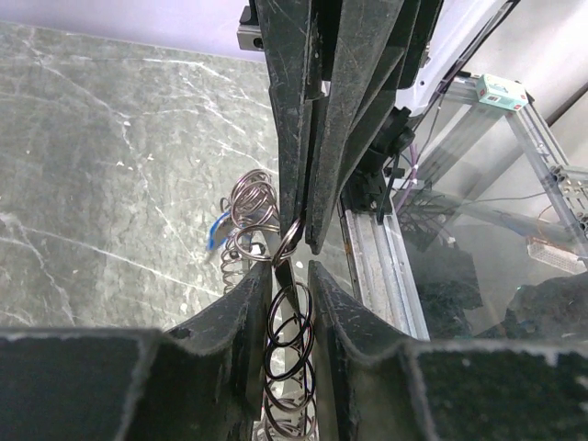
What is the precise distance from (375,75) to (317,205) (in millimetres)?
49

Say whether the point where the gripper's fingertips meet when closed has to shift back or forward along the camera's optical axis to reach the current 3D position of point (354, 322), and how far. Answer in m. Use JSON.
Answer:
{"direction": "back", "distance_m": 0.064}

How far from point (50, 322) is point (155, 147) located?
0.271m

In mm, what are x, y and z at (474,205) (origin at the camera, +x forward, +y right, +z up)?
(677, 343, 33)

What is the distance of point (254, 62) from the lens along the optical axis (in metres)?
0.692

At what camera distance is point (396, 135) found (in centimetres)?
51.3

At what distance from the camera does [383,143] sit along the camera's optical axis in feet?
1.722

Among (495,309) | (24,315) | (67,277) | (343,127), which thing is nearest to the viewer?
(343,127)

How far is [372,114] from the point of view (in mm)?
140

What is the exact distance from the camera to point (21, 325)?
1.225ft

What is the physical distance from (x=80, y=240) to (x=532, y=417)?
49.1cm

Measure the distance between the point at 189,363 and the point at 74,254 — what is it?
0.455 metres

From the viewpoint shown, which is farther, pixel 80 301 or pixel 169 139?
pixel 169 139

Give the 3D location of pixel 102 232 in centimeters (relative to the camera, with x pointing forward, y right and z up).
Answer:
(44.6, -23.8, -1.3)

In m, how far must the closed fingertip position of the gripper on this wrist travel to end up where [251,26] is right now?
0.105

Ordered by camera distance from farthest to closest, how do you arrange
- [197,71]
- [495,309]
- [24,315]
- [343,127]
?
[197,71] → [495,309] → [24,315] → [343,127]

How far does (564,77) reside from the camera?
95.4 cm

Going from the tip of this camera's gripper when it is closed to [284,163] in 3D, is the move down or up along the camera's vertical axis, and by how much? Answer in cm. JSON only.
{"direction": "up", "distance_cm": 3.7}

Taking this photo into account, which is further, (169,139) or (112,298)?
(169,139)

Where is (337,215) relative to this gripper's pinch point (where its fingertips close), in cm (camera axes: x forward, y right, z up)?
(40.4, 6.7, 3.0)

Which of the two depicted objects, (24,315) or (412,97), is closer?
(24,315)

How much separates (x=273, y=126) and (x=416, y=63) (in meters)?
0.495

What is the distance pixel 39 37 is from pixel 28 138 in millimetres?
221

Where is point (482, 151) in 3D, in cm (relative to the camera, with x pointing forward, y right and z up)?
(90.8, 48.2, 18.2)

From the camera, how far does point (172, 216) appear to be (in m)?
0.482

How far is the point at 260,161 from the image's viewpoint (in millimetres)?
569

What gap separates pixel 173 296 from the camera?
1.407 ft
